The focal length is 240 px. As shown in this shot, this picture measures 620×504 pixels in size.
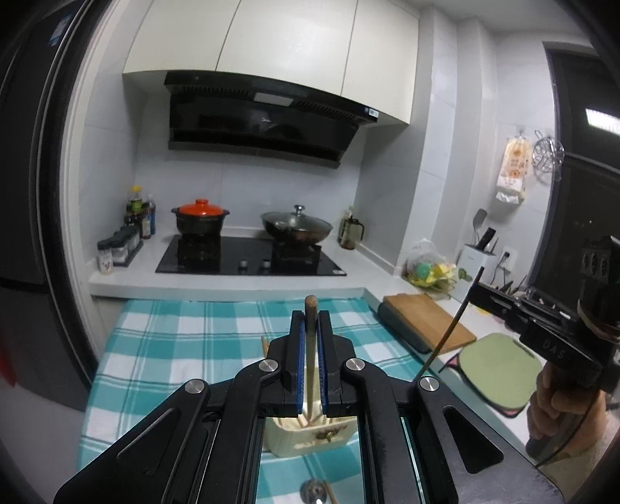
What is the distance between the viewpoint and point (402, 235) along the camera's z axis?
1020 millimetres

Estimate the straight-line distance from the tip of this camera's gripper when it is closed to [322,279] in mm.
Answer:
787

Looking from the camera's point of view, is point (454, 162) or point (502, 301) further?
point (454, 162)

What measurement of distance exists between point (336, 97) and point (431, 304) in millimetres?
884

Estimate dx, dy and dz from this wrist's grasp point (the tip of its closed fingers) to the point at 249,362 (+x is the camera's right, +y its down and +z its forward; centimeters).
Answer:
(-14.2, 22.0, 39.7)

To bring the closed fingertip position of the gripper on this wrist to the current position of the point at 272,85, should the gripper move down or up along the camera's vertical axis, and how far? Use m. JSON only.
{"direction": "up", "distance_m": 0.661}

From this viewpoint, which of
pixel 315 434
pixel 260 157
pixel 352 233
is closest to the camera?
pixel 315 434

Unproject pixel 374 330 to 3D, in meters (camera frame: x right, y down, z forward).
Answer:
(0.220, 0.243, 0.746)

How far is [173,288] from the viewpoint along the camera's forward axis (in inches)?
25.83

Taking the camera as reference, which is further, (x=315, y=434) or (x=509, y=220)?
(x=509, y=220)

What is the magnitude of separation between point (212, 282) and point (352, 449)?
0.632 meters

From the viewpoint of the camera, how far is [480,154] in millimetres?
789

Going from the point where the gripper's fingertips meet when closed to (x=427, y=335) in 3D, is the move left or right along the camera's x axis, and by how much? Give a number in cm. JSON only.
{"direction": "right", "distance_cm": 34.7}

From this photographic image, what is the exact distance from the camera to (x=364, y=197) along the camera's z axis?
1307mm

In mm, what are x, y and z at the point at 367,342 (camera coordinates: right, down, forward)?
(177, 258, 671)

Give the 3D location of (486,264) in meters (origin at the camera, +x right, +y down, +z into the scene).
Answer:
(0.753, 0.035, 0.804)

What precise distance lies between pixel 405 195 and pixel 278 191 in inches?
25.45

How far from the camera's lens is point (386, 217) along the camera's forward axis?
3.708 feet

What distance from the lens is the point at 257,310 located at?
28.87 inches

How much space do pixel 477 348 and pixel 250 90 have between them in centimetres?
117.3

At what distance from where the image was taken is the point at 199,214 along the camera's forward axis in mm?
823

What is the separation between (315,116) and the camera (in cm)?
95.0

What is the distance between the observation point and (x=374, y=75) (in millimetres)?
790

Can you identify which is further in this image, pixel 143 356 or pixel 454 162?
pixel 454 162

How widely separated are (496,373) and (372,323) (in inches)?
18.03

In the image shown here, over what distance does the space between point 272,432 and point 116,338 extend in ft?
1.564

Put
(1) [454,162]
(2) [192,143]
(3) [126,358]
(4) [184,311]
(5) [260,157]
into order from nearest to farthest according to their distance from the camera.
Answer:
(3) [126,358], (4) [184,311], (1) [454,162], (2) [192,143], (5) [260,157]
